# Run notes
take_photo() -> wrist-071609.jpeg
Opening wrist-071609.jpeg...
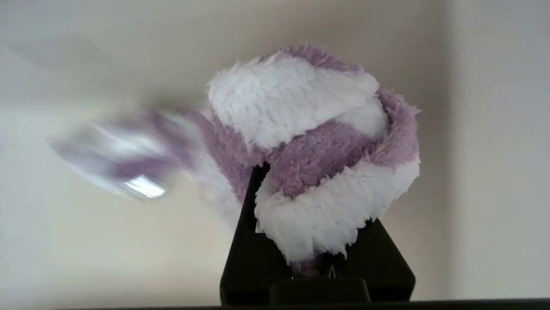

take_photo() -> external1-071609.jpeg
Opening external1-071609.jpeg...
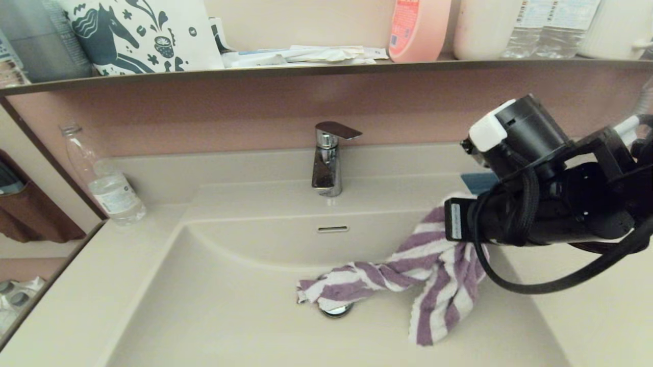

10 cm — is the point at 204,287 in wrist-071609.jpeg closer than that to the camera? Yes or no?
no
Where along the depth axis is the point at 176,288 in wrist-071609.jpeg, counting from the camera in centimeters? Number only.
33.6
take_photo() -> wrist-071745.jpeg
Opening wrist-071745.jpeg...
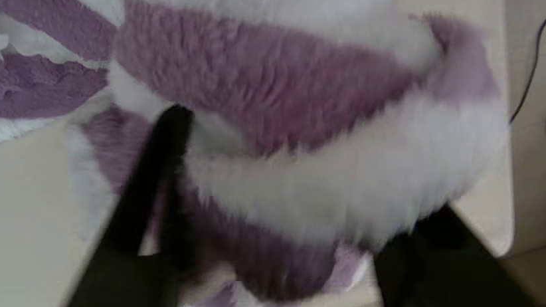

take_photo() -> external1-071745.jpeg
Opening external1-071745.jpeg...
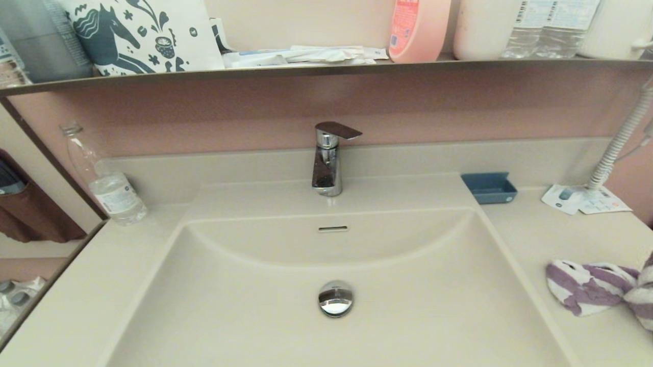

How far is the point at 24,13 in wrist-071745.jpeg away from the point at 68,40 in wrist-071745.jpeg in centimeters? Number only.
2.1
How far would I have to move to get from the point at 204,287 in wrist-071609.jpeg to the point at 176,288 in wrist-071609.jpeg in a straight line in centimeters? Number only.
3.9
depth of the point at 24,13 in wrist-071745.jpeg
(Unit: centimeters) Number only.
17.4
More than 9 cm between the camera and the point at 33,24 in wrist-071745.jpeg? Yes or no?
yes
